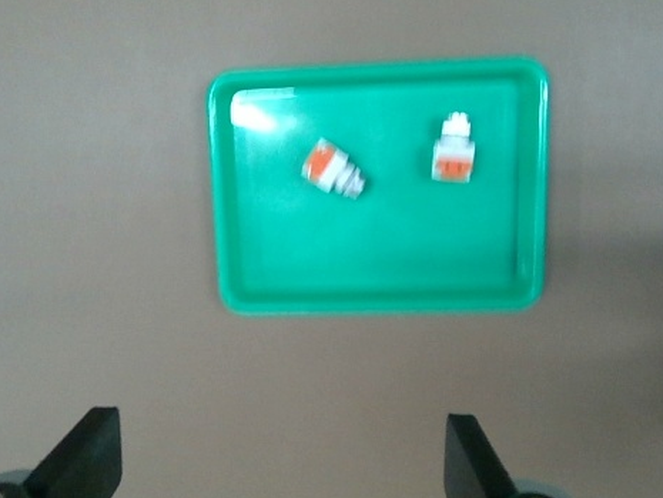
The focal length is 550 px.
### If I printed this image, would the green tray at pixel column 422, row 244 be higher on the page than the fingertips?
Yes.

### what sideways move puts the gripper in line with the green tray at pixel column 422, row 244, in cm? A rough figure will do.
Right by 12 centimeters.

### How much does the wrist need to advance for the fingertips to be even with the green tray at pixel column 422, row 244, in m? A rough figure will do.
Approx. 0.43 meters.

